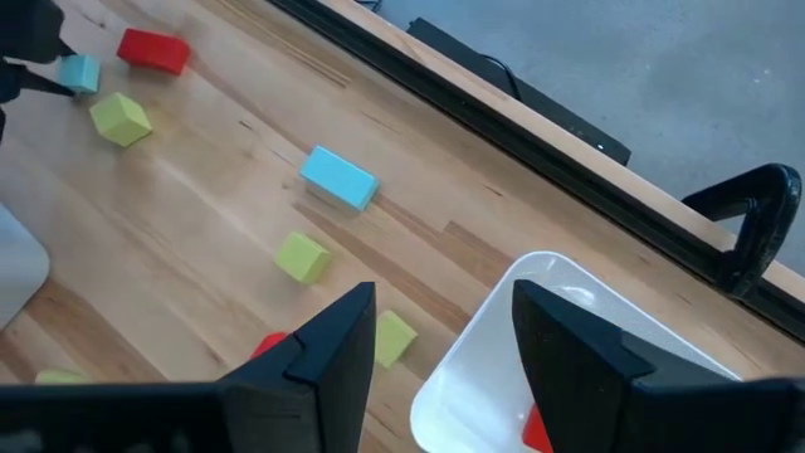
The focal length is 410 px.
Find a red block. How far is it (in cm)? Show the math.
Position in the image: (149, 49)
Edges: (121, 43), (188, 58)
Size in the image = √((188 − 121)² + (58 − 43)²) = 69 px
True size ≈ 6.6 cm
Depth = focal length × true size / size in the image = 410 × 6.6 / 69 = 39.2 cm
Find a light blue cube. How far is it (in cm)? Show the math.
Position in the image: (328, 171)
Edges: (307, 160), (372, 196)
Size in the image = √((372 − 307)² + (196 − 160)²) = 74 px
True size ≈ 6.6 cm
Depth = focal length × true size / size in the image = 410 × 6.6 / 74 = 36.6 cm
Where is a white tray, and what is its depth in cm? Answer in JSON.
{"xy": [473, 402], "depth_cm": 31.3}
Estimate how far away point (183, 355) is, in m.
0.350
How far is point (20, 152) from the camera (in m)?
0.403
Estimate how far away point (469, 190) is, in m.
0.348
